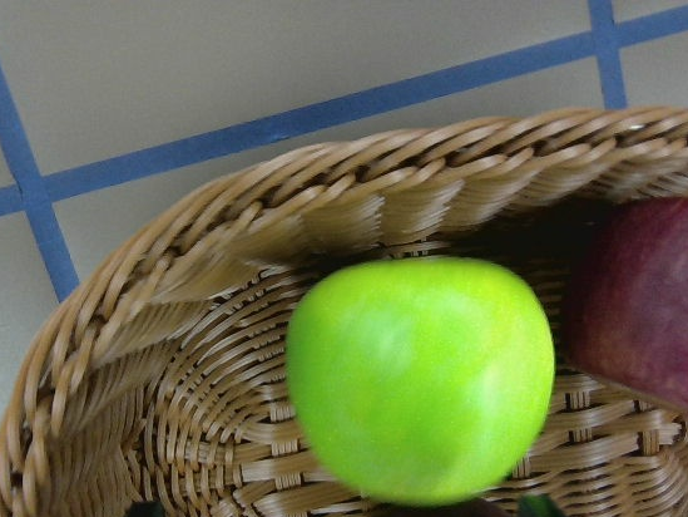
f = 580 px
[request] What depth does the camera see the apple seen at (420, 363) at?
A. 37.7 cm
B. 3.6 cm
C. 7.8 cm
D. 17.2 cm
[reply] D
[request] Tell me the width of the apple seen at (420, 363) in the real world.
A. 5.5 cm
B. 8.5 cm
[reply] B
